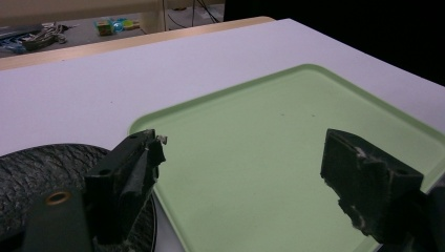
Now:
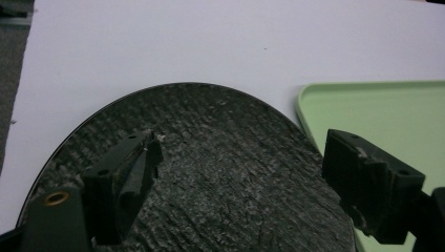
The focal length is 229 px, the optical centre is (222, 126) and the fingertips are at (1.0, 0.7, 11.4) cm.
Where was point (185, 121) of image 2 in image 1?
[11, 183]
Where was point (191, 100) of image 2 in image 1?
[16, 165]
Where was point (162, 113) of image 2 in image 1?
out of view
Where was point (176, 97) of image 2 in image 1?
[1, 166]
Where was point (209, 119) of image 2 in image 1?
[36, 175]
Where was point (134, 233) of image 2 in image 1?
out of view
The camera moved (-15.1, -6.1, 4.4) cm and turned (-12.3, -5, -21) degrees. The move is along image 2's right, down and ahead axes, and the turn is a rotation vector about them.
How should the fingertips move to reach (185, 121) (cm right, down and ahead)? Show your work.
Same point in image 1: (11, 183)
Lens distortion: small
With the camera's turn undone = (11, 183) rotated by (12.3, 5, 21) degrees = (47, 62)
Shift in x = 47 - 185 = -138 px
Pixels from centre = 47 - 222 = -175 px
Depth = (focal length * move right - pixels from centre * move ahead) / shift = (229 * (-15.1) - (-175) * 4.4) / (-138) = (-3457.9 - (-770)) / (-138) = -2687.9 / (-138) = 19.5 cm
Right of the camera = (x - centre x) * depth / focal length = (185 - 222) * 19.5 / 229 = -3.2 cm
Down from the camera = (y - centre y) * depth / focal length = (121 - 126) * 19.5 / 229 = -0.4 cm
From the fingertips = (right, down, depth) - fingertips = (-3.2, -0.4, 19.5) - (1.0, 0.7, 11.4) = (-4.2, -1.1, 8.1) cm
Between the fingers? no
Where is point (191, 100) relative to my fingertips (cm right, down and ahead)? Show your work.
Same point in image 1: (16, 165)
Lens distortion: small
With the camera's turn undone = (16, 165) rotated by (12.3, 5, 21) degrees = (54, 47)
Shift in x = 54 - 191 = -137 px
Pixels from centre = 54 - 222 = -168 px
Depth = (focal length * move right - pixels from centre * move ahead) / shift = (229 * (-15.1) - (-168) * 4.4) / (-137) = (-3457.9 - (-739.2)) / (-137) = -2718.7 / (-137) = 19.8 cm
Right of the camera = (x - centre x) * depth / focal length = (191 - 222) * 19.8 / 229 = -2.7 cm
Down from the camera = (y - centre y) * depth / focal length = (100 - 126) * 19.8 / 229 = -2.2 cm
From the fingertips = (right, down, depth) - fingertips = (-2.7, -2.2, 19.8) - (1.0, 0.7, 11.4) = (-3.7, -2.9, 8.4) cm
Between the fingers? no
